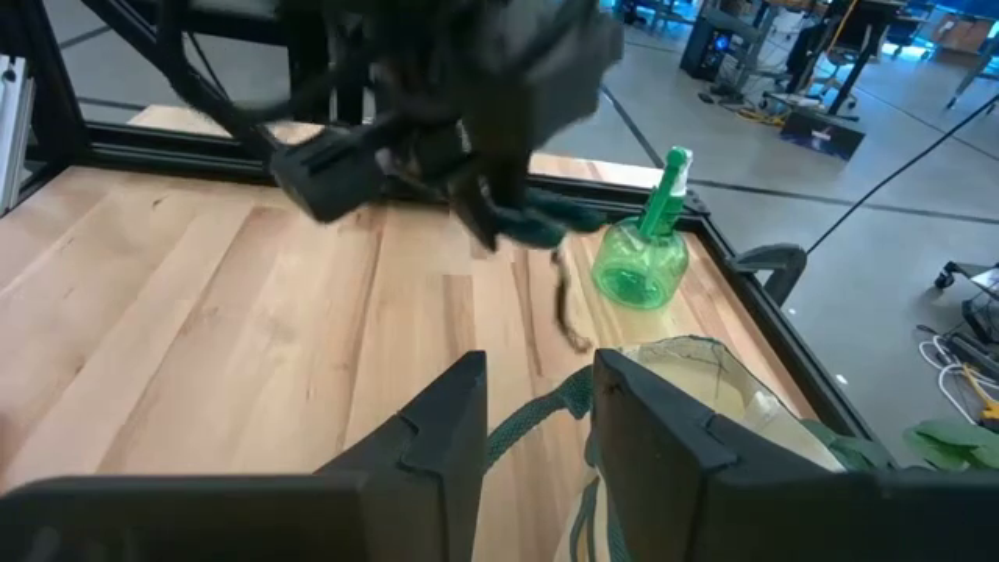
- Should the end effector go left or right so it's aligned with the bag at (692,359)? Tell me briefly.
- Hmm, right.
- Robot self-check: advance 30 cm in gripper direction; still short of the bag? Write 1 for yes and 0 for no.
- 0
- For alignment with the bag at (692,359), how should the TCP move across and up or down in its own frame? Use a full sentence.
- Move the gripper 8.9 cm to the right and 7.1 cm down.
